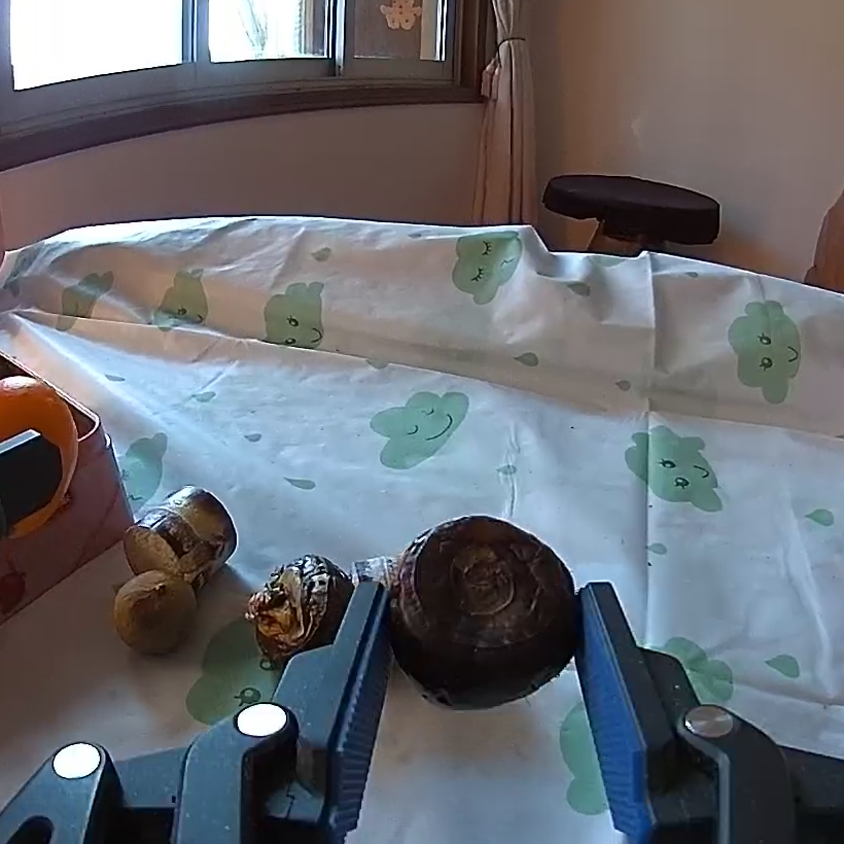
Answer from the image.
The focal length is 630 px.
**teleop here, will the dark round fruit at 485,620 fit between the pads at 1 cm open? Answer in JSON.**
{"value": false}

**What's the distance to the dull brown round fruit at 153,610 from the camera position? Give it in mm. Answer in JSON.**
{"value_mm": 173}

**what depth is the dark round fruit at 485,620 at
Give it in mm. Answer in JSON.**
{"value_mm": 108}

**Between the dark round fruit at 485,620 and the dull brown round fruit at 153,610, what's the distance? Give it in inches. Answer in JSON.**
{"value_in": 4.8}

